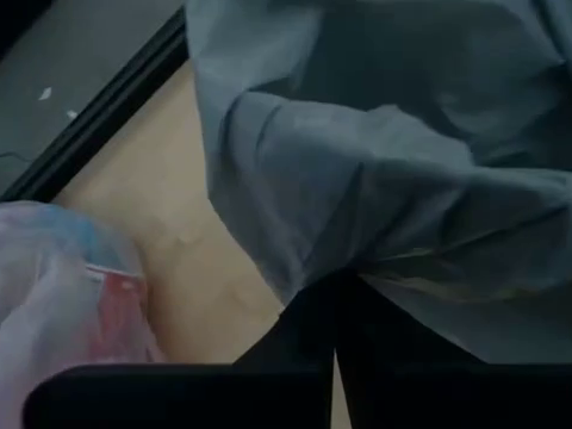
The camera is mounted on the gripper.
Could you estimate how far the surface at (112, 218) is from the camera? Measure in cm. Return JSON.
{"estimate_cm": 32.9}
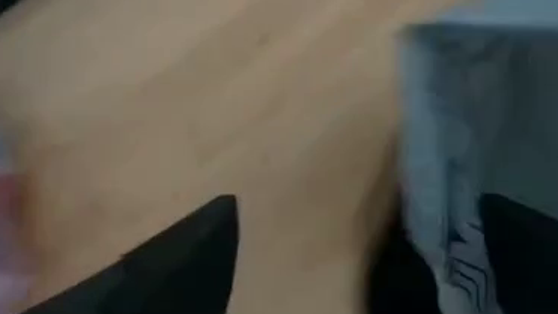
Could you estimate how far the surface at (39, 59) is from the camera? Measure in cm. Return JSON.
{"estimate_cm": 42.3}
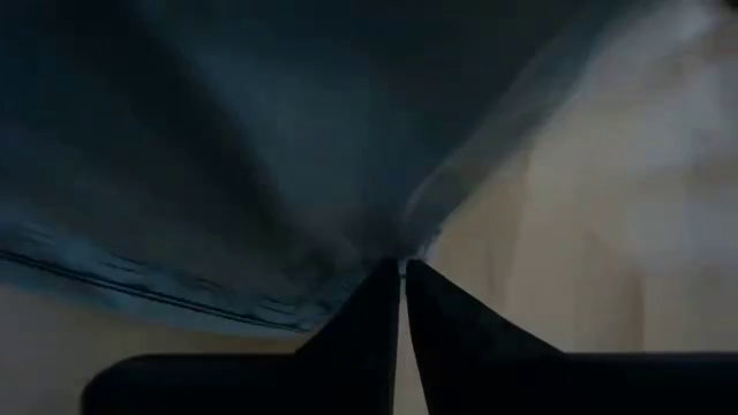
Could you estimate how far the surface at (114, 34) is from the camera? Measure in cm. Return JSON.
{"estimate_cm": 14.4}
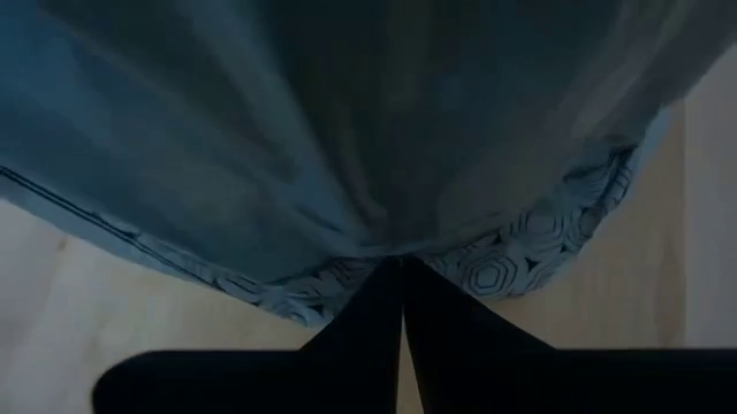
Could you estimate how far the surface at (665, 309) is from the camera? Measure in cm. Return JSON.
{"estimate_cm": 14.1}
